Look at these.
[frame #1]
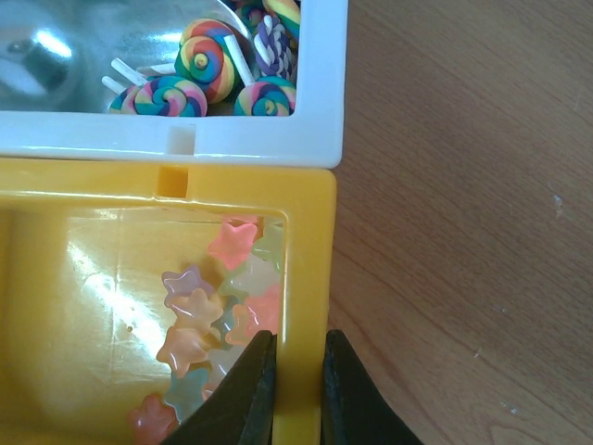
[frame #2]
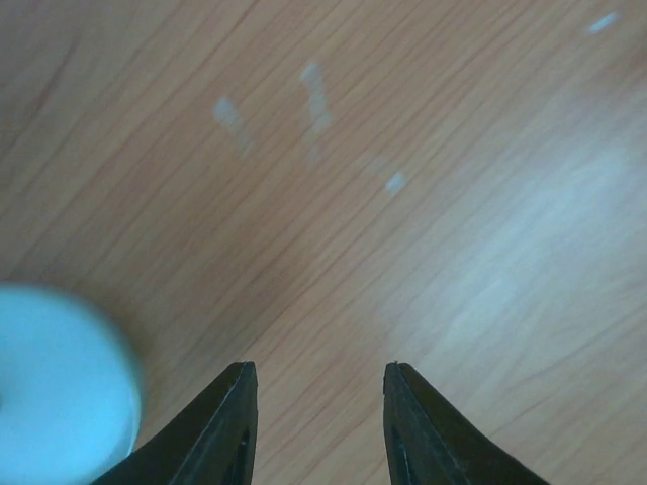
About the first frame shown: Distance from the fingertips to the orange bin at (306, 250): 3 cm.
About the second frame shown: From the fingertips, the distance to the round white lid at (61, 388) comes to 11 cm.
